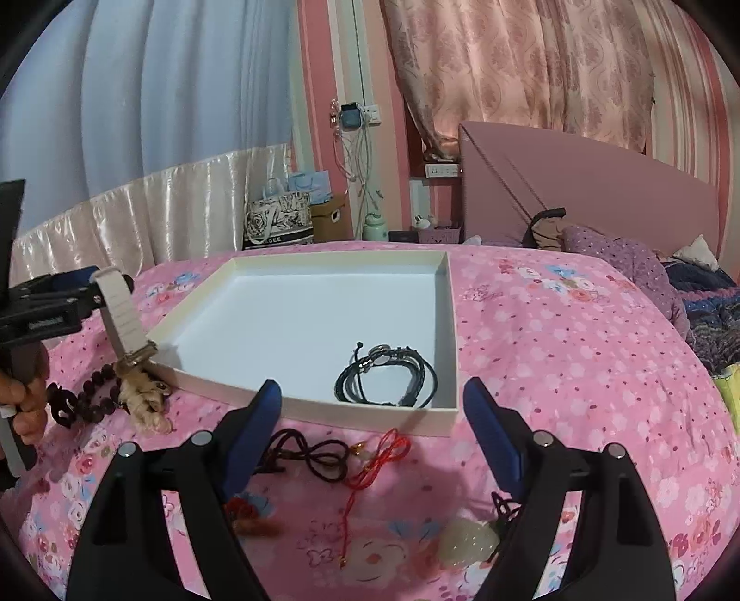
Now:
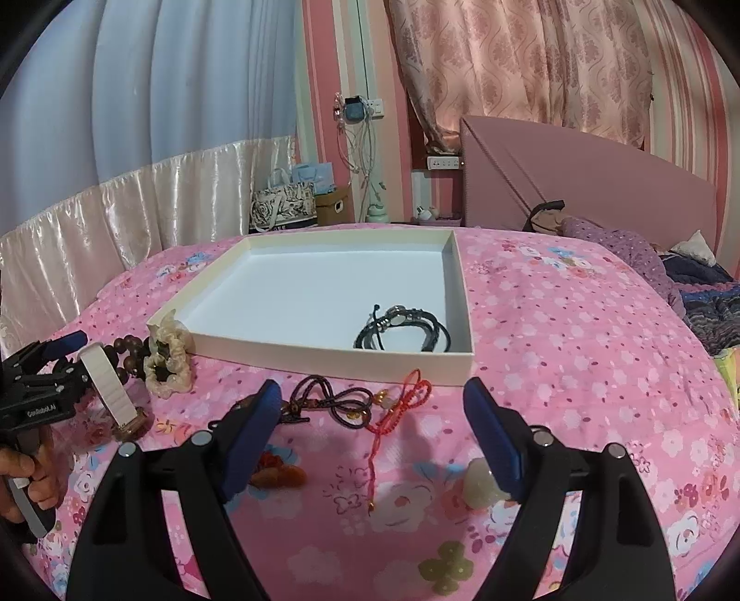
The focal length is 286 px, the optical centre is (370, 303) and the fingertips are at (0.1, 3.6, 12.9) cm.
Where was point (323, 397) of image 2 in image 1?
[298, 449]
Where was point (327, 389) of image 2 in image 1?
[302, 442]
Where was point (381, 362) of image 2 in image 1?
[359, 414]
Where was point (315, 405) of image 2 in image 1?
[290, 456]
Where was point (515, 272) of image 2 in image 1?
[512, 300]
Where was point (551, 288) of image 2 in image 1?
[551, 318]
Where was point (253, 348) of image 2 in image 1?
[230, 391]
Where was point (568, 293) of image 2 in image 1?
[569, 323]
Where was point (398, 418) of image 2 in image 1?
[375, 474]
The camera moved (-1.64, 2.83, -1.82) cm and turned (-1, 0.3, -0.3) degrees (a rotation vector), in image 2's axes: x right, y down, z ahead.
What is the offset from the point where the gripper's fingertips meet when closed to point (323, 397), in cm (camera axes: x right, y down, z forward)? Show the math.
In image 1: (298, 449)
Lens distortion: too large to triangulate
Depth ≈ 20.0 cm
Right of the camera ≈ -3.5 cm
Down from the camera ≈ 6.9 cm
Offset = (right, down, depth) - fingertips = (-3.5, 6.9, 20.0) - (0.1, 3.6, 12.9) = (-3.6, 3.3, 7.1) cm
Would closing now pinch that exact spot? no
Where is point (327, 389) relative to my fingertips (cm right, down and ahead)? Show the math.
In image 1: (302, 442)
Lens distortion: too large to triangulate
Depth ≈ 19.3 cm
Right of the camera ≈ -3.0 cm
Down from the camera ≈ 6.1 cm
Offset = (right, down, depth) - fingertips = (-3.0, 6.1, 19.3) - (0.1, 3.6, 12.9) = (-3.1, 2.5, 6.4) cm
Would closing now pinch that exact spot? no
